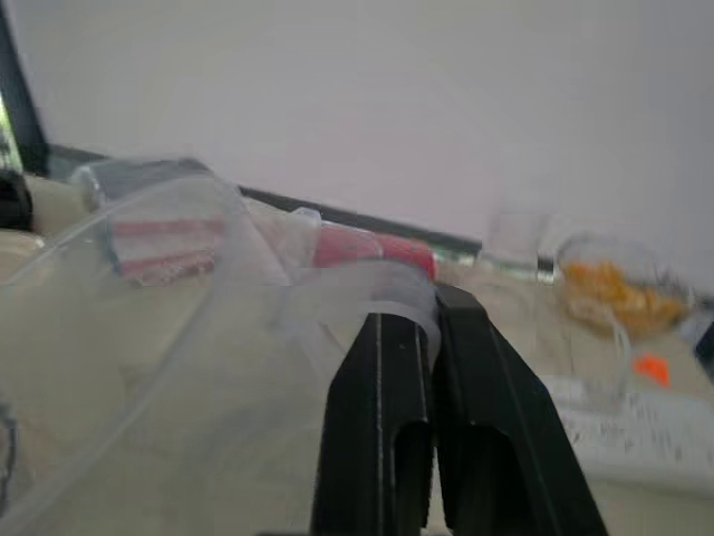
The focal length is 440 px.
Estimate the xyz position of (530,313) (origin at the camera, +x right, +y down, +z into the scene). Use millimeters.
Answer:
(203, 51, 505)

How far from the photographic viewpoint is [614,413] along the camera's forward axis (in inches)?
14.68

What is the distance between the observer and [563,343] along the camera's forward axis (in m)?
0.475

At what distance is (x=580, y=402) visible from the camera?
14.92 inches

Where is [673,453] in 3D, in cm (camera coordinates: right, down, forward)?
(25.4, 14.7, 34.7)

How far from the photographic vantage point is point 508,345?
2.89 inches

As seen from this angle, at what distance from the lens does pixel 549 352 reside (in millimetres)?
462

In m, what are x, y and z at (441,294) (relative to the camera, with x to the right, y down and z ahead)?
(0.017, 0.005, 0.086)

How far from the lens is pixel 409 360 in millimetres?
67

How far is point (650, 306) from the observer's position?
51.8 cm

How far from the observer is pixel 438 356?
7.4cm

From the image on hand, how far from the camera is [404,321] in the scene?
3.03 inches
